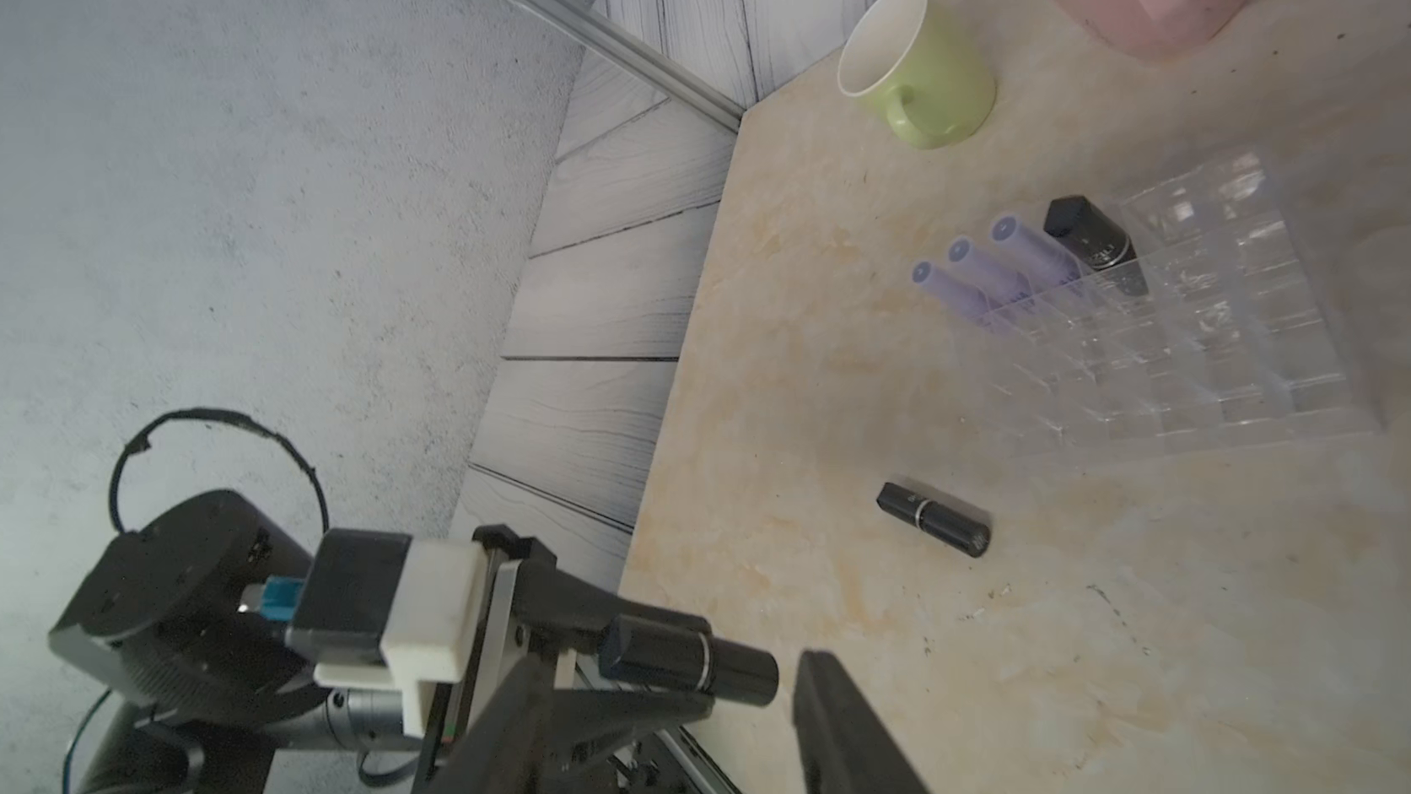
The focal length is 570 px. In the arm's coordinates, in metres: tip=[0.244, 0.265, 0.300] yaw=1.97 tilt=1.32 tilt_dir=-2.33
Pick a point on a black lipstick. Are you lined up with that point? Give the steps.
Black lipstick: at (687, 666)
Going straight down, the gripper lands at: (1292, 737)
Gap right in the image ~ -0.105 m
Gap up in the image ~ 0.018 m
Image right, in the arm's axes = (cos(yaw), sin(yaw)) = (cos(1.97), sin(1.97)) = (-0.389, 0.921)
Image up, in the arm's axes = (-sin(yaw), cos(yaw)) = (-0.921, -0.389)
Move = gap right * image right + gap up * image up = -0.105 * (-0.389, 0.921) + 0.018 * (-0.921, -0.389) = (0.024, -0.104) m
Target = tip + move = (0.244, 0.265) + (0.024, -0.104) = (0.268, 0.161) m
Length of the move = sqrt(0.024**2 + (-0.104)**2) = 0.107 m
Lined up (within 0.02 m)? 0.107 >= 0.02, so no
